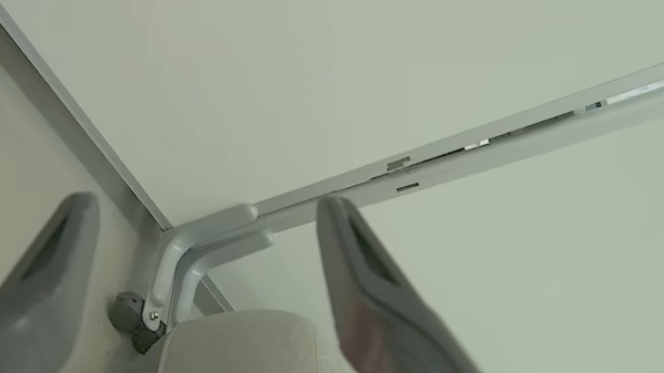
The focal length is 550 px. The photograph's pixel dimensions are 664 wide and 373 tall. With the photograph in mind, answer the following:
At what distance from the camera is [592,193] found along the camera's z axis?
3.109 ft

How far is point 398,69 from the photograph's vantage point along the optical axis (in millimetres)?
784

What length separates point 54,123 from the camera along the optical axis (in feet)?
2.646

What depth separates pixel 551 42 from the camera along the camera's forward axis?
78.2 cm

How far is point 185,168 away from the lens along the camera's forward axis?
864 millimetres

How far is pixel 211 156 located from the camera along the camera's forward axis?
850 mm

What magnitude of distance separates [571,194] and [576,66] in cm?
22.4

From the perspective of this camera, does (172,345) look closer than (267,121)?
Yes

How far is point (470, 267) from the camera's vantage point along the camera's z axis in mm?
1043

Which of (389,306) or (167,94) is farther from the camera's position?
(167,94)

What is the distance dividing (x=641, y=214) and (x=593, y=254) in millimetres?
98

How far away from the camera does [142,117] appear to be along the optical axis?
79.5 centimetres

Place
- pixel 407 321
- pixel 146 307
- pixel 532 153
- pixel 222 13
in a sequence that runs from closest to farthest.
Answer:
pixel 407 321
pixel 222 13
pixel 146 307
pixel 532 153

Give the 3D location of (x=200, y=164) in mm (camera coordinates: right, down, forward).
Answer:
(-209, -36, 860)

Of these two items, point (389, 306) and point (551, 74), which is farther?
point (551, 74)

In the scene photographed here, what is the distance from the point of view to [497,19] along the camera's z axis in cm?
75.3

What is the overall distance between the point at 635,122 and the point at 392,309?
2.928 feet

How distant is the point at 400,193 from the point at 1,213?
60.7cm

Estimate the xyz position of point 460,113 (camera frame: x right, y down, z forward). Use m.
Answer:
(0.177, -0.105, 0.843)

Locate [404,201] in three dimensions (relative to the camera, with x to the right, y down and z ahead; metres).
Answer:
(0.112, 0.025, 0.938)

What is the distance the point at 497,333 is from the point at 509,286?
5.53 inches

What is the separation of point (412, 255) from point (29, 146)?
0.667 meters

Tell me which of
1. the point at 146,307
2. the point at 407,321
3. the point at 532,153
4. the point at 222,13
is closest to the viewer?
the point at 407,321
